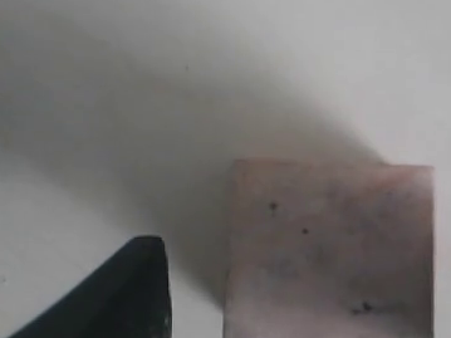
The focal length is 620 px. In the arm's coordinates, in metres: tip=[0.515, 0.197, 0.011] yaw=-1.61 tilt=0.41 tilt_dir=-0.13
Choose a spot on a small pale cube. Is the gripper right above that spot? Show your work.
Small pale cube: pixel (331, 282)
Going straight down, the gripper lands at: (321, 280)
Error right in the image ≈ 0.002 m
Error up in the image ≈ 0.000 m
Image right, in the arm's axes = (cos(yaw), sin(yaw)) = (cos(-1.61), sin(-1.61)) = (-0.039, -0.999)
Image up, in the arm's axes = (-sin(yaw), cos(yaw)) = (0.999, -0.039)
Move = error right × image right + error up × image up = 0.002 × (-0.039, -0.999) + 0.000 × (0.999, -0.039) = (0.000, -0.002) m
Target = tip + move = (0.515, 0.197) + (0.000, -0.002) = (0.515, 0.195) m
Length of the move = √(0.000² + (-0.002)²) = 0.002 m
Lined up (within 0.02 m)? 0.002 < 0.02, so yes
